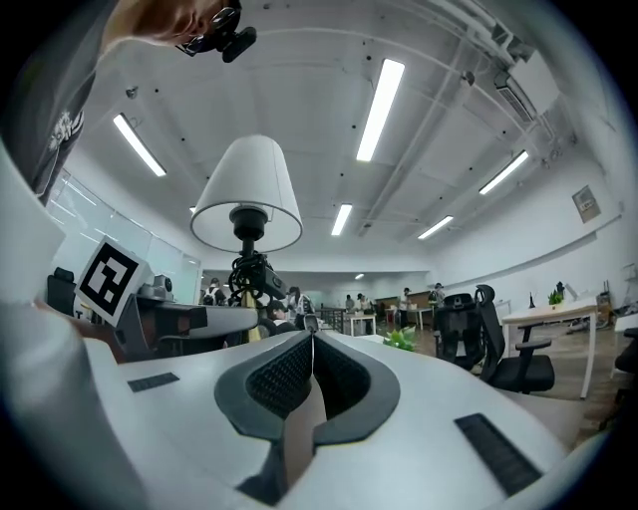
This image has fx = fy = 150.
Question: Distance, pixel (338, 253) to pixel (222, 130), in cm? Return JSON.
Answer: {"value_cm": 378}

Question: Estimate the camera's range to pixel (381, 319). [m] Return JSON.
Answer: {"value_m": 5.44}

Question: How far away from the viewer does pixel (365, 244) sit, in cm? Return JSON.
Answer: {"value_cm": 445}

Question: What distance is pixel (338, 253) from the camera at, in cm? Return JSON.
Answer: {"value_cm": 429}

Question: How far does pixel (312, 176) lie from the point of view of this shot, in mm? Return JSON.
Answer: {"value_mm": 2699}

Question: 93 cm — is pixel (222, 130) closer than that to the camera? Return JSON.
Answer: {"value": false}

